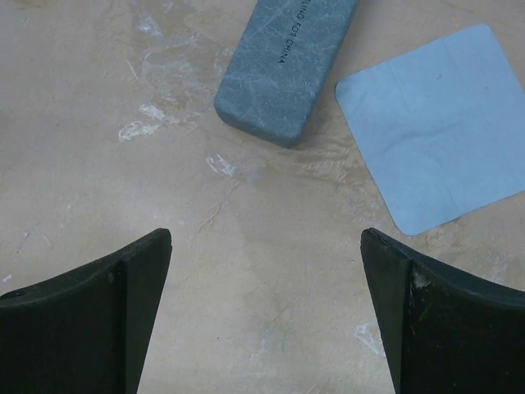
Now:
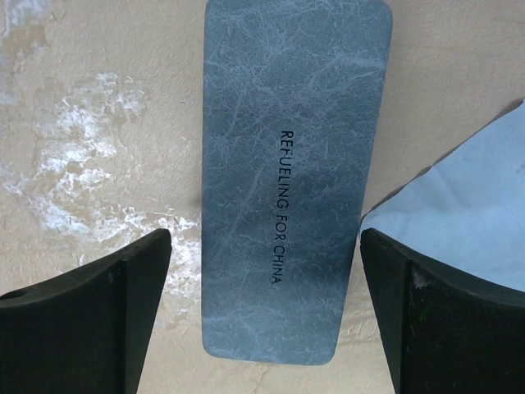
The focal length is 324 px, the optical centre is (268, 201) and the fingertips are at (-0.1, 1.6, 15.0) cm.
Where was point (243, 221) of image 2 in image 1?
[275, 19]
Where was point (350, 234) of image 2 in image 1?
[332, 43]
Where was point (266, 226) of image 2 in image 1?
[287, 25]
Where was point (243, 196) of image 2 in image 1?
[280, 5]
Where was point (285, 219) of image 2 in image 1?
[298, 25]
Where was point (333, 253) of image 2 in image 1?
[320, 52]
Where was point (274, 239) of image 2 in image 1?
[289, 34]
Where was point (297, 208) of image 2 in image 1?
[307, 21]
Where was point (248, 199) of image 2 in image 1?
[282, 8]
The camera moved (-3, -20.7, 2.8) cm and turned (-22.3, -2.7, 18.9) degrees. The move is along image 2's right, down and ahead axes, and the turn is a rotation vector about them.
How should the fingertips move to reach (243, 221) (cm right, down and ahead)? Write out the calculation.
In image 1: (275, 19)
Lens distortion: small
Without the rotation = (275, 19) rotated by (22.3, 2.7, -18.9) degrees = (187, -195)
Shift in y = -195 − 221 = -416 px
Pixels from centre = -195 − 201 = -396 px
Depth = (focal length × move down − pixels from centre × move ahead) / shift = (324 × (-20.7) − (-396) × 2.8) / (-416) = (-6706.8 − (-1108.8)) / (-416) = -5598 / (-416) = 13.5 cm
Right of the camera = (x − centre x) × depth / focal length = (243 − 268) × 13.5 / 324 = -1.0 cm
Down from the camera = (y − centre y) × depth / focal length = (221 − 201) × 13.5 / 324 = 0.8 cm
From the fingertips = (right, down, depth) − fingertips = (-1.0, 0.8, 13.5) − (-0.1, 1.6, 15.0) = (-0.9, -0.8, -1.5) cm
Would the fingertips close on that exact spot? maybe
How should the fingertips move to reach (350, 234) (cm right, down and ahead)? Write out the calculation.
In image 1: (332, 43)
Lens distortion: small
Without the rotation = (332, 43) rotated by (22.3, 2.7, -18.9) degrees = (273, -186)
Shift in y = -186 − 234 = -420 px
Pixels from centre = -186 − 201 = -387 px
Depth = (focal length × move down − pixels from centre × move ahead) / shift = (324 × (-20.7) − (-387) × 2.8) / (-420) = (-6706.8 − (-1083.6)) / (-420) = -5623.2 / (-420) = 13.4 cm
Right of the camera = (x − centre x) × depth / focal length = (350 − 268) × 13.4 / 324 = 3.4 cm
Down from the camera = (y − centre y) × depth / focal length = (234 − 201) × 13.4 / 324 = 1.4 cm
From the fingertips = (right, down, depth) − fingertips = (3.4, 1.4, 13.4) − (-0.1, 1.6, 15.0) = (3.5, -0.2, -1.6) cm
Would the fingertips close on that exact spot? maybe
